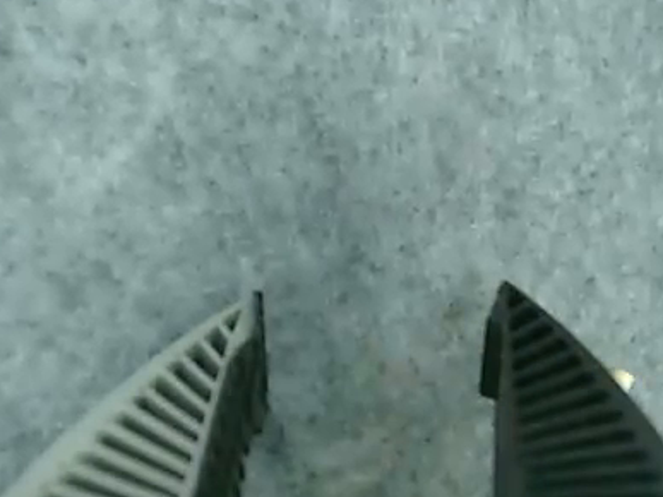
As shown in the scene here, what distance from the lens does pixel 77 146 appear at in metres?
0.108

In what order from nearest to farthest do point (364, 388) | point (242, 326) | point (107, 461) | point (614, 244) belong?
point (107, 461) → point (242, 326) → point (364, 388) → point (614, 244)

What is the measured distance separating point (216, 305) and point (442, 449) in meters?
0.053

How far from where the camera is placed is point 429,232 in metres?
0.139

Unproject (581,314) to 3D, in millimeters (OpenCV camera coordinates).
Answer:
(52, 14, 160)

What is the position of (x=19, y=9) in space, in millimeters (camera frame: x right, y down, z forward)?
(-41, -32, 103)

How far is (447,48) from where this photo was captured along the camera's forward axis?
0.139 meters

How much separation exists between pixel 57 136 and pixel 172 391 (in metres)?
0.038

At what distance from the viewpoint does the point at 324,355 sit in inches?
5.11

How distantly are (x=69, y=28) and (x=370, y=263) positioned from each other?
6.0 cm

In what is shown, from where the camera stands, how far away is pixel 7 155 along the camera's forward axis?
0.103 metres

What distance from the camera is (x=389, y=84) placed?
0.436ft

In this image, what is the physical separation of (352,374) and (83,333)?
0.046 meters

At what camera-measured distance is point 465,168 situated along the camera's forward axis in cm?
14.2

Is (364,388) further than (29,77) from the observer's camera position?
Yes

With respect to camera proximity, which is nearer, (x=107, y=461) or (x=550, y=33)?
(x=107, y=461)

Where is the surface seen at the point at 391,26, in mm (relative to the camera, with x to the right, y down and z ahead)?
(10, -38, 132)

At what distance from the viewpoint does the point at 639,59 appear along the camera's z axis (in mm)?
164

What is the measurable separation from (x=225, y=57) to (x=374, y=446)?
70mm

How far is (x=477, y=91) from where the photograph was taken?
0.143 m

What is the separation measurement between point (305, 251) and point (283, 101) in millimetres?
24

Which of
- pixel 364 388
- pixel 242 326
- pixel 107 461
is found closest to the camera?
pixel 107 461
